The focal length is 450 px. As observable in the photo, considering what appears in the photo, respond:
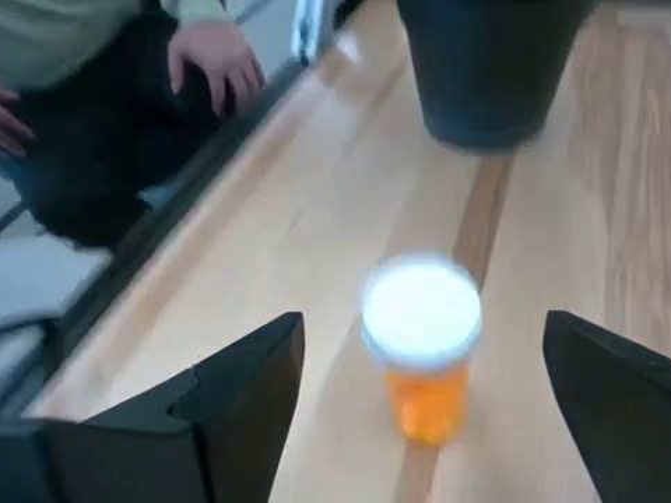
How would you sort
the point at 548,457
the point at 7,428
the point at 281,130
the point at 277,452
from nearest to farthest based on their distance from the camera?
the point at 7,428
the point at 277,452
the point at 548,457
the point at 281,130

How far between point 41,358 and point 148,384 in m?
0.048

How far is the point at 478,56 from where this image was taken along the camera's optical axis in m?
0.185

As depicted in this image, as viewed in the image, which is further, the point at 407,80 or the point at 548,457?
the point at 407,80

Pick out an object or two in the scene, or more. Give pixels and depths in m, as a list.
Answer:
- white cap [420, 348]: 0.095 m

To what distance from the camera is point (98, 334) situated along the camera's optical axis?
189 mm

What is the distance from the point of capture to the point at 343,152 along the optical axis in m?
0.238

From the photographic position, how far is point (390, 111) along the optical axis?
25.5 cm

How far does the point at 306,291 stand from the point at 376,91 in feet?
0.480

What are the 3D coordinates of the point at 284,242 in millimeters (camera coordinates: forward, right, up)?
(203, -22, 4)

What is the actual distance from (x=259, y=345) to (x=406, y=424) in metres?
0.069

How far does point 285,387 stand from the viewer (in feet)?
0.296

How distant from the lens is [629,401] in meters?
0.069

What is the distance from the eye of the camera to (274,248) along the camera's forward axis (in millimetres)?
202

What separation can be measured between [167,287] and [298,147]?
100 mm

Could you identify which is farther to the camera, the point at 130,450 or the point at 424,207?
the point at 424,207

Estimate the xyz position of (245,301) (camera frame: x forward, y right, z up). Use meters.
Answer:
(0.186, -0.035, -0.020)

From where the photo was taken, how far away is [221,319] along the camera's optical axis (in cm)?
18.2
